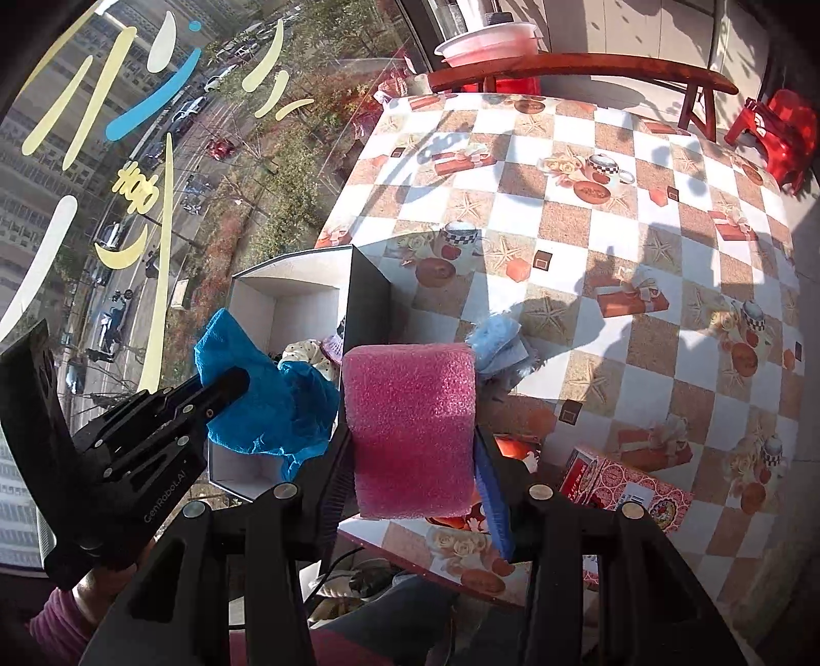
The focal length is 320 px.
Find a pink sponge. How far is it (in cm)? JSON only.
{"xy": [410, 425], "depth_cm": 11.0}
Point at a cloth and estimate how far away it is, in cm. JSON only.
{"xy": [267, 400], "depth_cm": 19.0}
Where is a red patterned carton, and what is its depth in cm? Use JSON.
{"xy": [626, 487], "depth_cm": 14.3}
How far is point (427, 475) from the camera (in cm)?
11.2
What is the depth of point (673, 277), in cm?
27.9
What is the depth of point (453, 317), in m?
0.364
